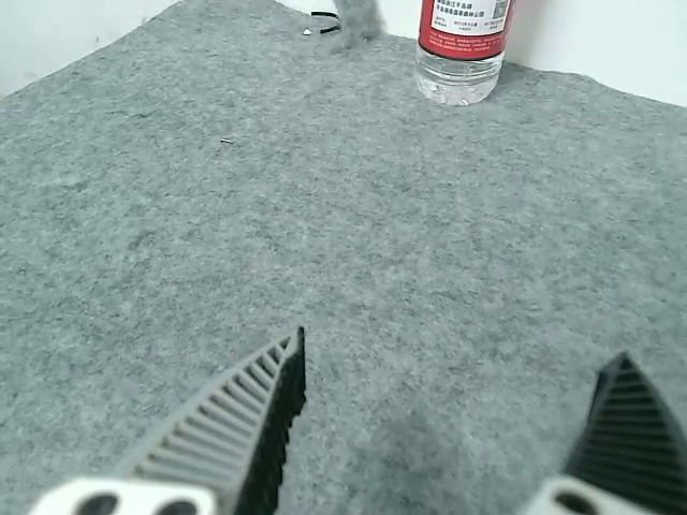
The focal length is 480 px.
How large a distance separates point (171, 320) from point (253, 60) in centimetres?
25.9

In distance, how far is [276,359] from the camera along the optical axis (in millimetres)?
114

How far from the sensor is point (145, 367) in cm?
21.3

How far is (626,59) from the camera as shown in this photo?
1.157 feet

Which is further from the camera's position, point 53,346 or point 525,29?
point 525,29

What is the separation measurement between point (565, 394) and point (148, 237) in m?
0.220

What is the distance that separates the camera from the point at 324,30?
1.425ft

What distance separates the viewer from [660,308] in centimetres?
23.3

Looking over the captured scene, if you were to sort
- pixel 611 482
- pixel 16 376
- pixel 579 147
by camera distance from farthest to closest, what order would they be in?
pixel 579 147 → pixel 16 376 → pixel 611 482

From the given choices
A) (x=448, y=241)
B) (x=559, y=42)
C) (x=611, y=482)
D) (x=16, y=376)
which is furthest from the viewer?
(x=559, y=42)

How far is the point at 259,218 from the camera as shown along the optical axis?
277 mm

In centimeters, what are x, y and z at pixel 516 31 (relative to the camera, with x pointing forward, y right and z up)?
(38.1, 13.7, 17.7)

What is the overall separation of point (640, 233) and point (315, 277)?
0.590ft

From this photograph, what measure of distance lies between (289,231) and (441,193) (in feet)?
0.309

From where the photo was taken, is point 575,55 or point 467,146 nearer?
point 467,146

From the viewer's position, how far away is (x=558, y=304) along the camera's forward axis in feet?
0.772

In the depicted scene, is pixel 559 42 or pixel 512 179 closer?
pixel 512 179

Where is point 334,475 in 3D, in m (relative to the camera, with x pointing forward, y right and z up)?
(0.183, -0.003, -0.082)

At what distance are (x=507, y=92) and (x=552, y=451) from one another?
27.0 cm

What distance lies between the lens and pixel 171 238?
26.6 cm

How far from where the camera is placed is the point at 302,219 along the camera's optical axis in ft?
0.906

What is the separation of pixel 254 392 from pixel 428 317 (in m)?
0.142

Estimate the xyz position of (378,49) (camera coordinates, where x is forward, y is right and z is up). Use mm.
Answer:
(415, 32, 177)
